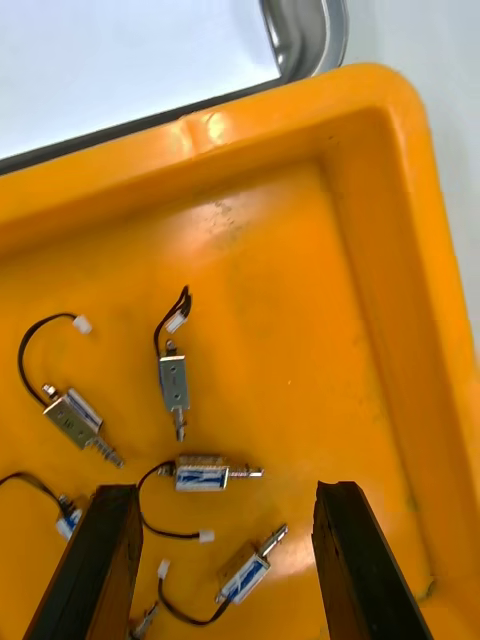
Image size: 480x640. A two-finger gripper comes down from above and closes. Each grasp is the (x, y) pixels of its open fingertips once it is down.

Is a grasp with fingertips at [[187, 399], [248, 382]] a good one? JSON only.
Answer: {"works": false, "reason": "finger_hits_object"}

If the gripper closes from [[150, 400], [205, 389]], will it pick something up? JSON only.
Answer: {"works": true}

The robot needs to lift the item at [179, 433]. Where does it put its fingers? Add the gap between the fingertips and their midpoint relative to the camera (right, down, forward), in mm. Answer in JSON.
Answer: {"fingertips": [[144, 393], [208, 378]], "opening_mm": 36, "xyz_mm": [-30, 43, 222]}

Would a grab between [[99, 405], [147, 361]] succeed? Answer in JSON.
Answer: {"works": false, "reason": "misses"}

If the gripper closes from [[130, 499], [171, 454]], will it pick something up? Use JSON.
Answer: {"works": false, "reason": "misses"}

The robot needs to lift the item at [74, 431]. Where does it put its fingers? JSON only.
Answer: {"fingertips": [[62, 447], [109, 397]]}

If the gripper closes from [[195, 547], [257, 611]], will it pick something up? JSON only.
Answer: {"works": true}

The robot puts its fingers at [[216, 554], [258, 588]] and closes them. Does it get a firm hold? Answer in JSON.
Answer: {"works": true}

